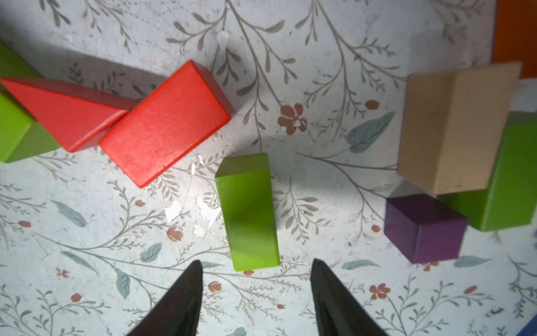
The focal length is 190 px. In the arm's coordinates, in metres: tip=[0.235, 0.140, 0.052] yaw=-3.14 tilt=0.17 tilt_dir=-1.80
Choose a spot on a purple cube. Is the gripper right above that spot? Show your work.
Purple cube: at (424, 230)
Going straight down, the gripper lands at: (260, 248)
Gap right in the picture ≈ 0.097 m
Gap up in the picture ≈ 0.011 m
Picture right, in the arm's axes = (cos(yaw), sin(yaw)) = (cos(-3.14), sin(-3.14)) = (-1.000, -0.002)
Picture up, in the arm's axes = (-sin(yaw), cos(yaw)) = (0.002, -1.000)
Move = gap right · picture right + gap up · picture up = 0.097 · (-1.000, -0.002) + 0.011 · (0.002, -1.000) = (-0.097, -0.011) m
Target = tip + move = (0.235, 0.140) + (-0.097, -0.011) = (0.138, 0.129) m
Length of the move = √((-0.097)² + (-0.011)²) = 0.098 m
Lined up (within 0.02 m)? 0.098 ≥ 0.02, so no
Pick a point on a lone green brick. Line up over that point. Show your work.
Lone green brick: at (247, 212)
Going straight down, the gripper lands at: (260, 248)
Gap right in the picture ≈ -0.007 m
Gap up in the picture ≈ 0.023 m
Picture right, in the arm's axes = (cos(yaw), sin(yaw)) = (cos(-3.14), sin(-3.14)) = (-1.000, -0.002)
Picture up, in the arm's axes = (-sin(yaw), cos(yaw)) = (0.002, -1.000)
Move = gap right · picture right + gap up · picture up = -0.007 · (-1.000, -0.002) + 0.023 · (0.002, -1.000) = (0.007, -0.023) m
Target = tip + move = (0.235, 0.140) + (0.007, -0.023) = (0.242, 0.117) m
Length of the move = √(0.007² + (-0.023)²) = 0.024 m
Lined up to begin with (within 0.02 m)? 0.024 ≥ 0.02, so no
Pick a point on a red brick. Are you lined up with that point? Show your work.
Red brick: at (165, 122)
Going straight down, the gripper lands at: (260, 248)
Gap right in the picture ≈ -0.045 m
Gap up in the picture ≈ 0.068 m
Picture right, in the arm's axes = (cos(yaw), sin(yaw)) = (cos(-3.14), sin(-3.14)) = (-1.000, -0.002)
Picture up, in the arm's axes = (-sin(yaw), cos(yaw)) = (0.002, -1.000)
Move = gap right · picture right + gap up · picture up = -0.045 · (-1.000, -0.002) + 0.068 · (0.002, -1.000) = (0.045, -0.068) m
Target = tip + move = (0.235, 0.140) + (0.045, -0.068) = (0.280, 0.072) m
Length of the move = √(0.045² + (-0.068)²) = 0.082 m
Lined up (within 0.02 m)? 0.082 ≥ 0.02, so no
